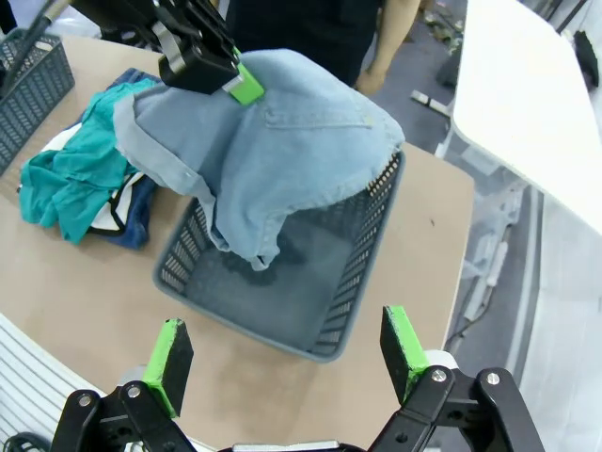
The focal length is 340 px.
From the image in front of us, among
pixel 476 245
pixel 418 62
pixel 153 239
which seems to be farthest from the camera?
pixel 418 62

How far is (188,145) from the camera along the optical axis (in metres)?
0.266

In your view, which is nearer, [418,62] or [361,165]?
[361,165]

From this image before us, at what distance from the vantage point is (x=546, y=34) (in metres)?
1.009

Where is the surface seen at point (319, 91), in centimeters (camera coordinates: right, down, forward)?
(1.4, -10.7, 24.1)

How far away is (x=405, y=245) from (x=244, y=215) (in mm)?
331

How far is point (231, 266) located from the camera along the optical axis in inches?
18.89

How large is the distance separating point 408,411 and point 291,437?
15.87 inches

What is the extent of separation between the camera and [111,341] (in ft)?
1.372

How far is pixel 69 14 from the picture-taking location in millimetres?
1617

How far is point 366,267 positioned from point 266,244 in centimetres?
13.1

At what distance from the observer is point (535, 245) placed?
1601mm

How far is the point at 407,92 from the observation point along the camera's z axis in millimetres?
1853

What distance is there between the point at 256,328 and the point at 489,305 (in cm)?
142.6

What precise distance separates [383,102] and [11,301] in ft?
6.139

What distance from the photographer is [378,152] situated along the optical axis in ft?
0.860

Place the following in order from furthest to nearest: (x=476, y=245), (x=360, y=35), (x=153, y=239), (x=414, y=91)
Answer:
(x=414, y=91), (x=476, y=245), (x=360, y=35), (x=153, y=239)

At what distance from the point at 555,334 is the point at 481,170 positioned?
0.959 metres

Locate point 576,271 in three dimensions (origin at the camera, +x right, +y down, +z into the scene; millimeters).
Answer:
(1307, 175, 1242)

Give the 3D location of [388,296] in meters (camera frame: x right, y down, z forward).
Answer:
(0.131, 0.093, 0.501)

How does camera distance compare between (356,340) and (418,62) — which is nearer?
(356,340)

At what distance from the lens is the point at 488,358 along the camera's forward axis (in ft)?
4.508

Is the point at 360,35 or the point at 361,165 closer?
the point at 361,165
